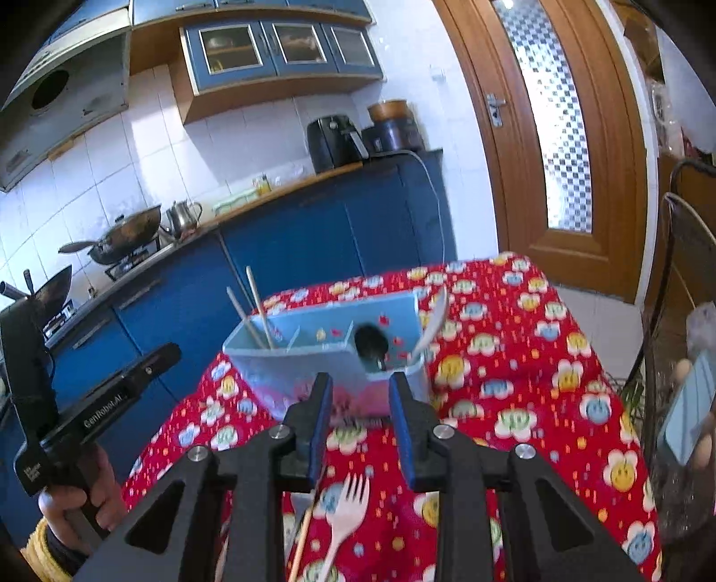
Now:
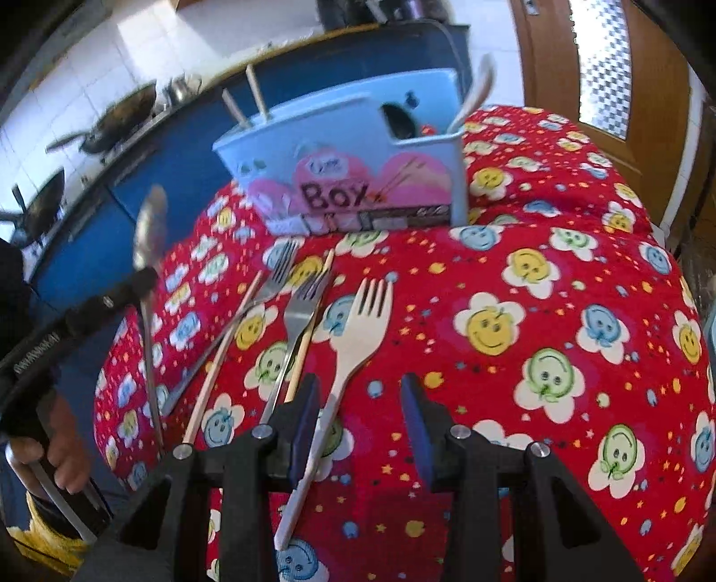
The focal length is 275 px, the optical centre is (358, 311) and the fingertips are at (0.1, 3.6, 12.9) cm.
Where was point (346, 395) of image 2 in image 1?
[339, 553]
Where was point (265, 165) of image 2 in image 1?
[268, 377]
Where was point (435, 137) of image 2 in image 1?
[401, 370]
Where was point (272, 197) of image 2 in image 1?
[274, 398]
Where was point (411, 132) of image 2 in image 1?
[384, 350]
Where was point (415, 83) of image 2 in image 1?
[386, 307]
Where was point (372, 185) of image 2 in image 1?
[353, 402]
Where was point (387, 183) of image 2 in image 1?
[365, 400]
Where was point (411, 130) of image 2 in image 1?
[385, 347]
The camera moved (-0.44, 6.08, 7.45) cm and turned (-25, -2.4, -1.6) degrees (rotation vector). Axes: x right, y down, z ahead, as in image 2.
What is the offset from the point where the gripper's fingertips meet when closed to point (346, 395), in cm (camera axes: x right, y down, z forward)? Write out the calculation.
In image 1: (339, 553)
Lens distortion: too large to triangulate
Depth by eye ≈ 14.1 cm
Right of the camera ≈ -0.7 cm
Down from the camera ≈ 4.5 cm
From the fingertips = (right, down, depth) - fingertips = (-0.7, 4.5, 14.1) - (0.1, 3.6, 12.9) = (-0.8, 0.9, 1.2) cm
Between the fingers? maybe
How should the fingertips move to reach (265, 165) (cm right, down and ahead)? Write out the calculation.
In image 1: (268, 377)
Lens distortion: too large to triangulate
Depth by eye ≈ 17.9 cm
Right of the camera ≈ -7.1 cm
Down from the camera ≈ -11.0 cm
From the fingertips = (right, down, depth) - fingertips = (-7.1, -11.0, 17.9) - (0.1, 3.6, 12.9) = (-7.2, -14.6, 5.0) cm
Between the fingers? no
